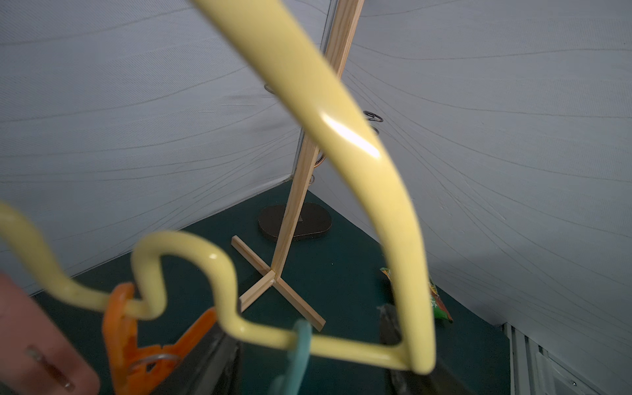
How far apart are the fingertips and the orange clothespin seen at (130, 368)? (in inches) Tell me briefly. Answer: The orange clothespin seen at (130, 368) is located 3.3 inches from the end effector's fingertips.
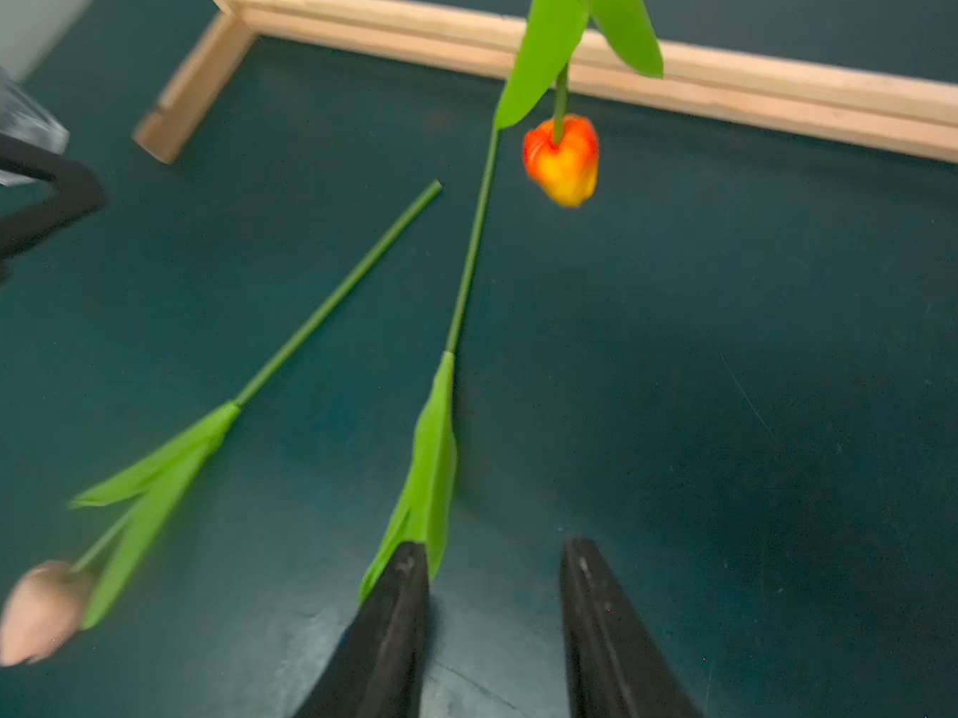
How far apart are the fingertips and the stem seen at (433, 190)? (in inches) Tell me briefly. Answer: The stem seen at (433, 190) is located 10.8 inches from the end effector's fingertips.
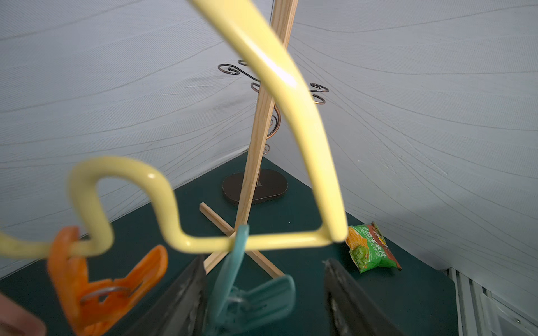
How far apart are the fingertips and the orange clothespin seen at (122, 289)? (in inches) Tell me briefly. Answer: The orange clothespin seen at (122, 289) is located 3.3 inches from the end effector's fingertips.
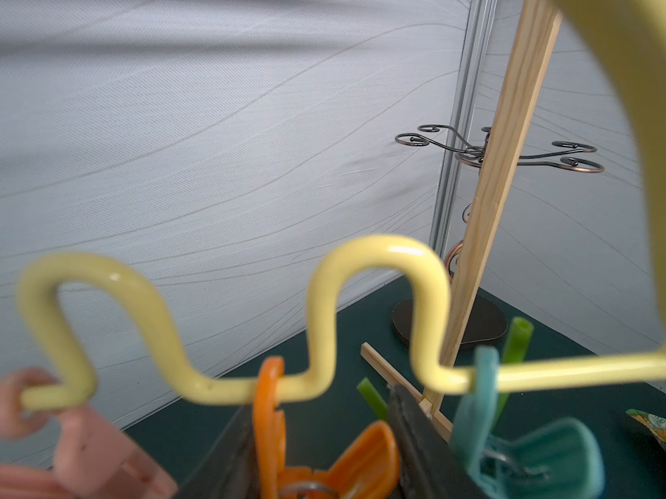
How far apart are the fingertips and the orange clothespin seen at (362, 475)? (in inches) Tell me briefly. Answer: The orange clothespin seen at (362, 475) is located 0.9 inches from the end effector's fingertips.
